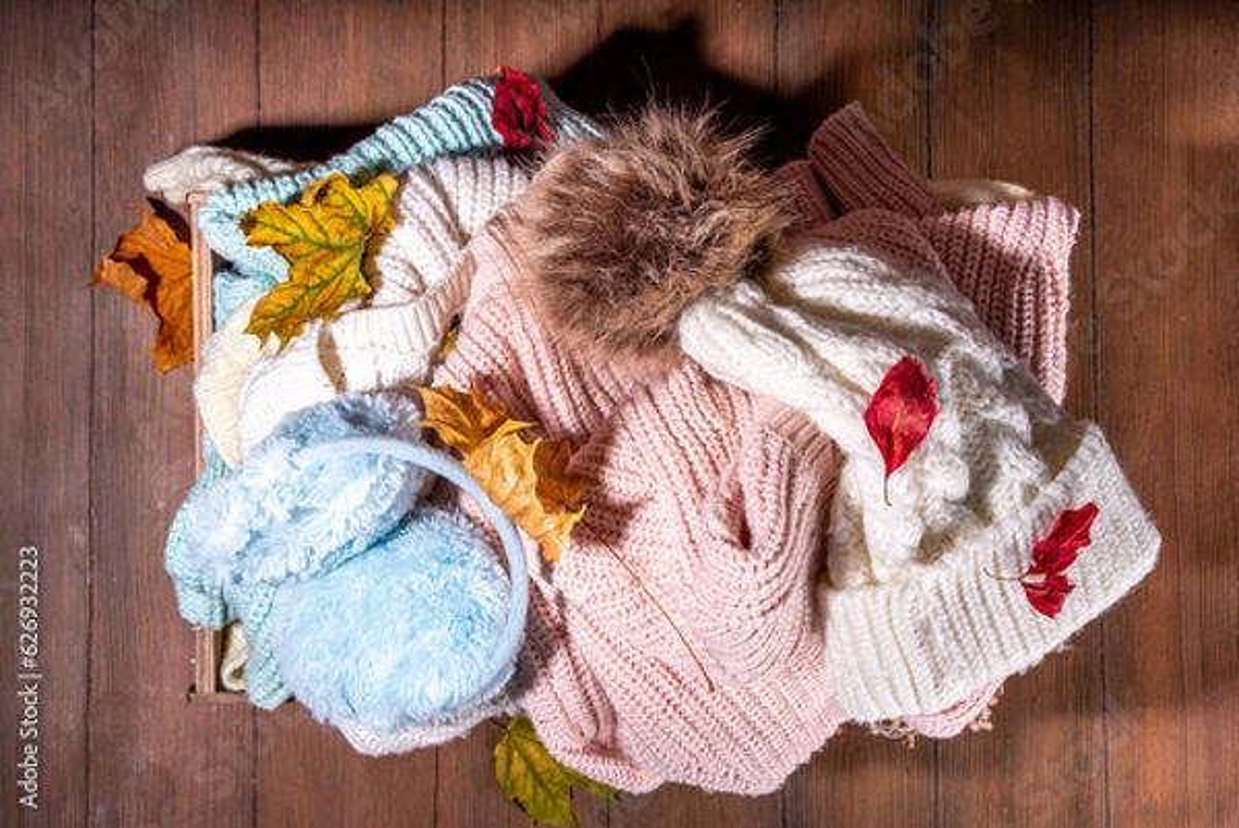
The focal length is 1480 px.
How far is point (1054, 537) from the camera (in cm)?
85.5
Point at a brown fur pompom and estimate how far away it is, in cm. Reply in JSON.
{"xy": [645, 232], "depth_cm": 81.7}
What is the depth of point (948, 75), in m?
1.240
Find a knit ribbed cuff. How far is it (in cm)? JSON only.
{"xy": [981, 608], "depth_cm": 86.9}
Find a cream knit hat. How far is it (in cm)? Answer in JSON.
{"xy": [944, 488], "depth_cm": 84.0}
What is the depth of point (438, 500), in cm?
92.1
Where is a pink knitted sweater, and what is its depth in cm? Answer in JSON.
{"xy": [721, 504], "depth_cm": 84.8}
